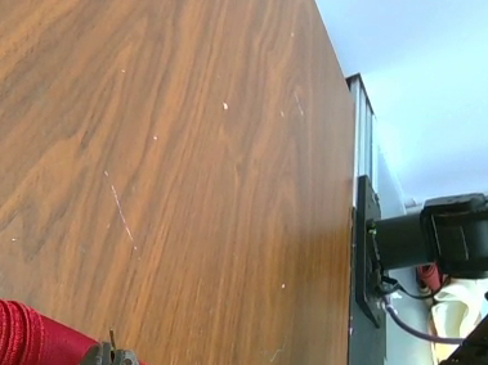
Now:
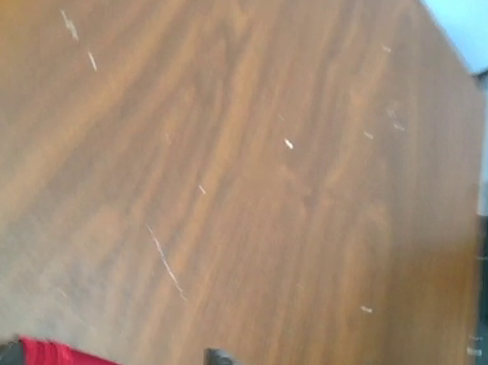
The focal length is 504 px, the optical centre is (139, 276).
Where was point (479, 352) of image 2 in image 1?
[350, 330]
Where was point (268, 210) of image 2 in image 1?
[210, 171]
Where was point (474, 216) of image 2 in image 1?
[348, 206]
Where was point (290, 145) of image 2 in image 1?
[226, 107]
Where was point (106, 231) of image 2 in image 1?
[62, 168]
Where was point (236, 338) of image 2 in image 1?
[185, 308]
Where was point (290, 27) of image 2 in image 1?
out of view
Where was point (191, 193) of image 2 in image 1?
[144, 139]
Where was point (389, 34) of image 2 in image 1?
[294, 19]
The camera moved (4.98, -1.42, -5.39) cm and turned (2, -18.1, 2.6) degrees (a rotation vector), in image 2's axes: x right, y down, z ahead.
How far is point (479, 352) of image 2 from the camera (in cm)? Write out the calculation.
Same point in image 1: (350, 330)
Lens distortion: too large to triangulate
Depth by eye ≈ 48.0 cm
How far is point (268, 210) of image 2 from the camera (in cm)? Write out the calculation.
Same point in image 1: (210, 171)
Lens distortion: small
With the camera's turn undone = (210, 171) rotated by (-2, 18.1, -2.6) degrees = (380, 173)
Parallax in x = 380 − 268 = 112 px
Pixels from centre = 380 − 139 = 241 px
Depth = (focal length × move right − pixels from centre × move ahead) / parallax = (504 × 4.98 − 241 × (-5.39)) / 112 = (2509.92 − (-1298.99)) / 112 = 3808.91 / 112 = 34.0 cm
